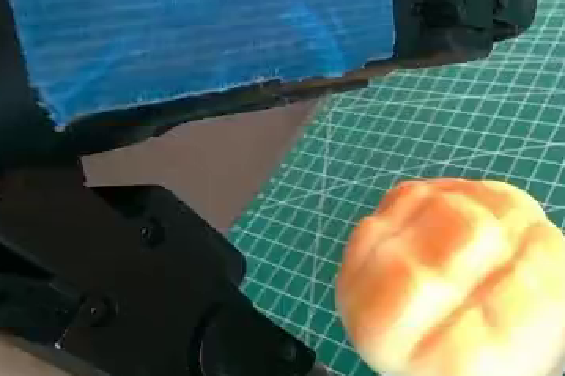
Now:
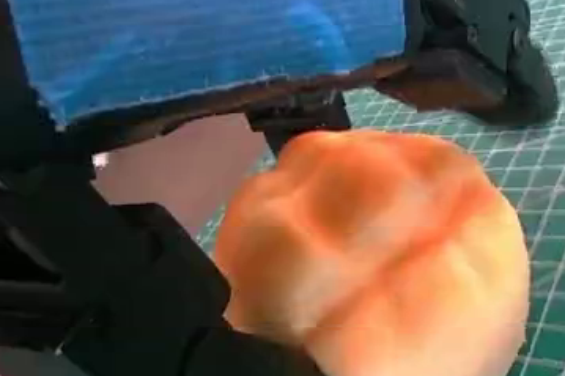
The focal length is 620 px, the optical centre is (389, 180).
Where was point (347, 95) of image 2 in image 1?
hidden
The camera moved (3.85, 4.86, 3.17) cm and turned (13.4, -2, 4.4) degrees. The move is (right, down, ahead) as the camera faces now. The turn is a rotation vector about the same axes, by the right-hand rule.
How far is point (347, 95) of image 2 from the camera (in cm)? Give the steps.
In image 1: hidden, so can't triangulate
Depth: about 30.8 cm
